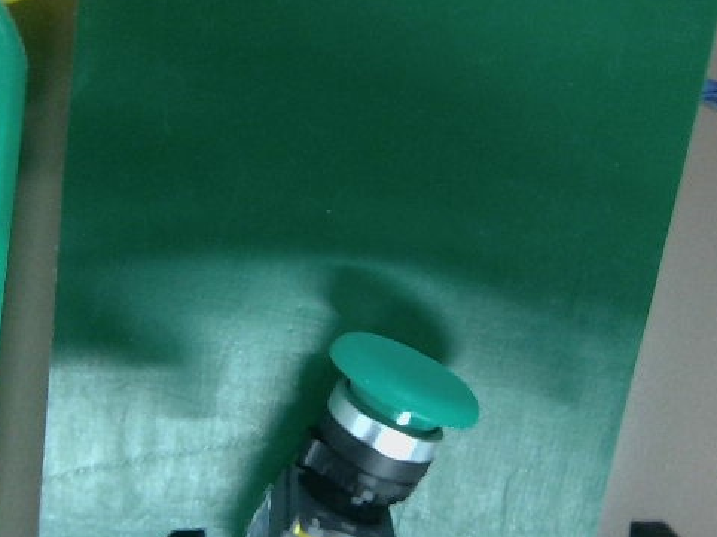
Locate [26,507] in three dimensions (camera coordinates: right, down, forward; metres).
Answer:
(-0.121, 0.087, 0.248)

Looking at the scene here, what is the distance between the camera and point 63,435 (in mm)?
175

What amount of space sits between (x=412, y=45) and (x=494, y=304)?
6.7cm

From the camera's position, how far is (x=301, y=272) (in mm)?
172

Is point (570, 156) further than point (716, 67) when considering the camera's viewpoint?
No

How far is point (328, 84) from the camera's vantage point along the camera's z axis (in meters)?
0.165

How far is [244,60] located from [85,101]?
38 mm

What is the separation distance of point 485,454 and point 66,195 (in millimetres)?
125

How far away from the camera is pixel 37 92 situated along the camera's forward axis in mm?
225

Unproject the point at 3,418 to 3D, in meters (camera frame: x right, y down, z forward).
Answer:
(-0.125, 0.053, 0.242)

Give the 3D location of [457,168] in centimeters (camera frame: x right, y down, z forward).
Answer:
(2.4, -2.4, 17.0)

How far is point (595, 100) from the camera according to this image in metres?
0.169

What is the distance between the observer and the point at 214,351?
0.174 m

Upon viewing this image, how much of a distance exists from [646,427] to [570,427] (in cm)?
10.0

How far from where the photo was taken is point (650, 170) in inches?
6.80

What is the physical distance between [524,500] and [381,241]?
0.082m

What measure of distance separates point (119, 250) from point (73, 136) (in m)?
0.028

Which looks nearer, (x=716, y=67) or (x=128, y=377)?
(x=128, y=377)

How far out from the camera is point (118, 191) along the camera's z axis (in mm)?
165

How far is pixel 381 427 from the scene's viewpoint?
0.154m

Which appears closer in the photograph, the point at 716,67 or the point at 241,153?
the point at 241,153
